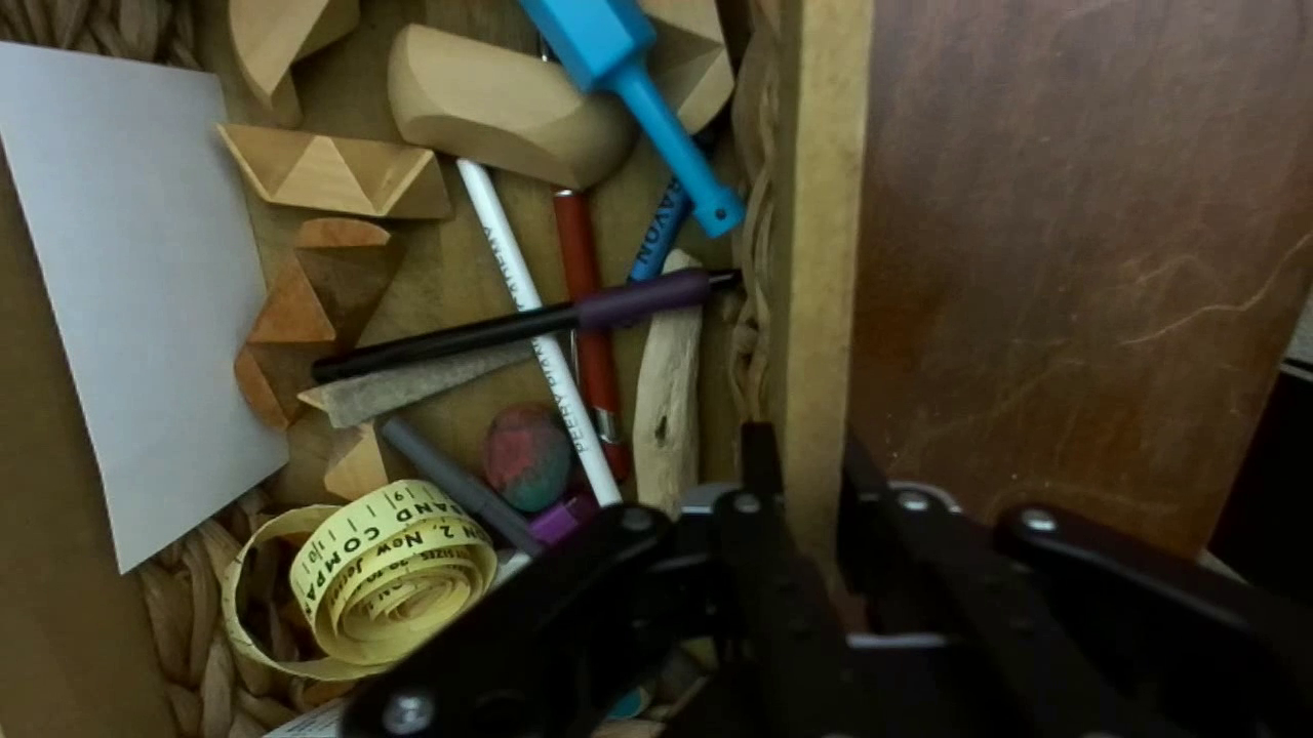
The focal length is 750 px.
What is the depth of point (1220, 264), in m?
0.229
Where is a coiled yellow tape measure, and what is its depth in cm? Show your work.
Location: (394, 565)
Endpoints: (224, 622), (492, 548)
Apparent size = √((492 - 224)² + (622 - 548)²) = 278 px
Real size ≈ 7.8 cm
Distance from the camera = focal length × real size / apparent size = 750 × 7.8 / 278 = 21.0 cm
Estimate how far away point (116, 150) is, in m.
0.179
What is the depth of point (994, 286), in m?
0.233
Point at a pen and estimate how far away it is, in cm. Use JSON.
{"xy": [681, 288], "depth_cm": 20.8}
